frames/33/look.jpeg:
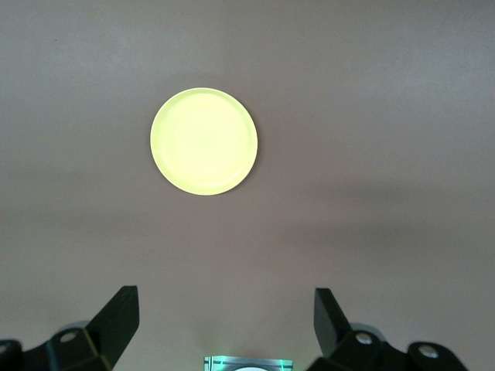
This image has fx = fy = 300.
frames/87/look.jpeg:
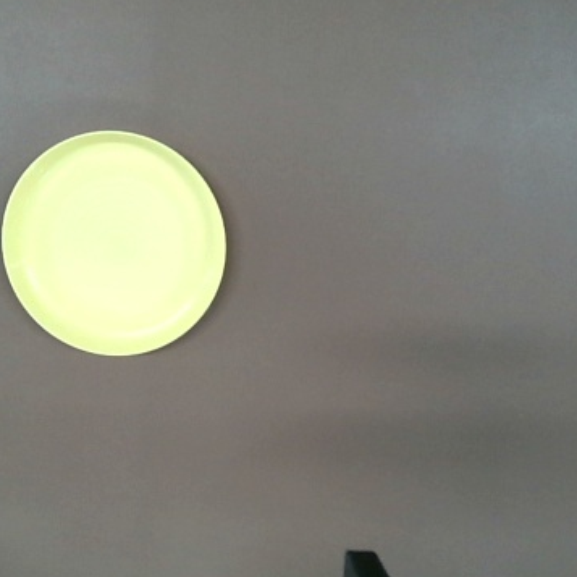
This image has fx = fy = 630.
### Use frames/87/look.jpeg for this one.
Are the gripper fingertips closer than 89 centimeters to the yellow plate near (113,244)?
yep

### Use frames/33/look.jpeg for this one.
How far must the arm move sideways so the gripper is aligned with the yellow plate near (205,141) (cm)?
left by 6.4

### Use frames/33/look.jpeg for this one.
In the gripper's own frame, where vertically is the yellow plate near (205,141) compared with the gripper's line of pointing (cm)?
up by 9.7

